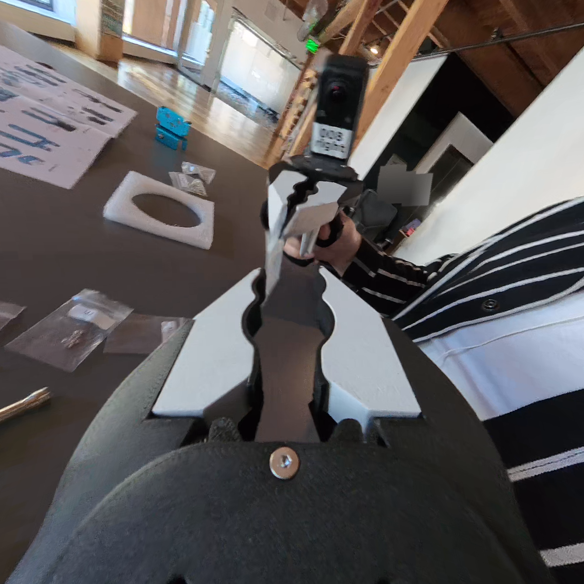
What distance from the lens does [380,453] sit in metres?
0.05

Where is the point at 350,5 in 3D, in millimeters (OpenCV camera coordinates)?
(1000, -4910, 4205)

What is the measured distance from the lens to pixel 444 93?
4.08 m

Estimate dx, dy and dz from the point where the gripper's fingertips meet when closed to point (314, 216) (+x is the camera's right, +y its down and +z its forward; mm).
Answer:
(18, -43, 31)

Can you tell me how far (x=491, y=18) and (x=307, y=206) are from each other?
18.939 ft

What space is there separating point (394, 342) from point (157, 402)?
0.244 ft

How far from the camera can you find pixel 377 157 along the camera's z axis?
4670mm

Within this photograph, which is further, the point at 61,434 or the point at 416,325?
the point at 416,325

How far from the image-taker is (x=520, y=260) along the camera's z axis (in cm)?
24.6

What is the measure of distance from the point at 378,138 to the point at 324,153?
5689 millimetres

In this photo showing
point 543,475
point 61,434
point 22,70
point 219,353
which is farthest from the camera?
point 22,70

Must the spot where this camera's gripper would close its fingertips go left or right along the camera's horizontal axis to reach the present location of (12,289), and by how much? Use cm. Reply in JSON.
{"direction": "left", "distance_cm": 20.1}

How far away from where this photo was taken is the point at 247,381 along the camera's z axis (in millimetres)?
71

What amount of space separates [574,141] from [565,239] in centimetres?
276.4

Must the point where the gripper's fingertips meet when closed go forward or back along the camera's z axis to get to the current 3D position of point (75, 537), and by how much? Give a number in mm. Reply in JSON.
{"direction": "back", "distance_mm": 111}

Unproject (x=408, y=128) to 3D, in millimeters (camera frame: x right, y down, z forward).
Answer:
(2086, -2925, 4392)

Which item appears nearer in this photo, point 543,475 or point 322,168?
point 543,475

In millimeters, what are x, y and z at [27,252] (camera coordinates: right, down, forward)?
(-218, -33, 202)

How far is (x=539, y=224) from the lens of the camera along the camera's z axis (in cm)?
27.1

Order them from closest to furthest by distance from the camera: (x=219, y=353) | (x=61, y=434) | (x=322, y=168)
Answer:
(x=219, y=353) → (x=61, y=434) → (x=322, y=168)

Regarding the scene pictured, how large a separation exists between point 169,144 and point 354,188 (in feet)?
1.55

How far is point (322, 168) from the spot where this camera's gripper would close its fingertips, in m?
0.15

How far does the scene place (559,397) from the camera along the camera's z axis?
0.18 m

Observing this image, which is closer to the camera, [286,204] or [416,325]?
[286,204]

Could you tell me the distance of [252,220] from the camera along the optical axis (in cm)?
46.3

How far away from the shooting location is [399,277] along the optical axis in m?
0.35
